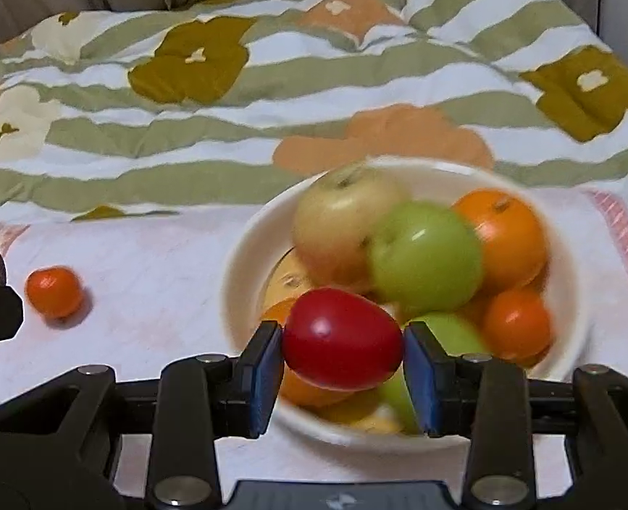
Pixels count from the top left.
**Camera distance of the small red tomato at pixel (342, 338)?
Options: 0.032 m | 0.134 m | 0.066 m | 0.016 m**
0.134 m

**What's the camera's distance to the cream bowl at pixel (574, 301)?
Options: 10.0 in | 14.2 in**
10.0 in

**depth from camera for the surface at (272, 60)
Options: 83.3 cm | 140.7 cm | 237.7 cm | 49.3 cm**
83.3 cm

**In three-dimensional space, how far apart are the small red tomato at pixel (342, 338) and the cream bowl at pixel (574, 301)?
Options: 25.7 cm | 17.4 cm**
17.4 cm

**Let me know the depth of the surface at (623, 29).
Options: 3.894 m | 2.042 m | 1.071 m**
1.071 m

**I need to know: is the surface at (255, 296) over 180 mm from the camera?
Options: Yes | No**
Yes

